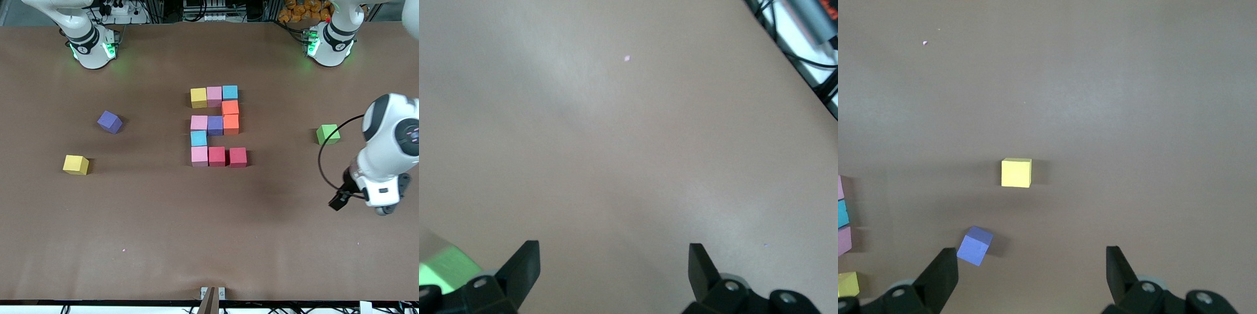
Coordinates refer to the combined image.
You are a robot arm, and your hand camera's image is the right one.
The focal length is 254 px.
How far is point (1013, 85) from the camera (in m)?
0.602
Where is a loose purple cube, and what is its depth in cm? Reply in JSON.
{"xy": [973, 246], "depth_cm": 59.0}
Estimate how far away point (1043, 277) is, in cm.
66.6
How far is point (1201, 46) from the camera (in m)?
0.590
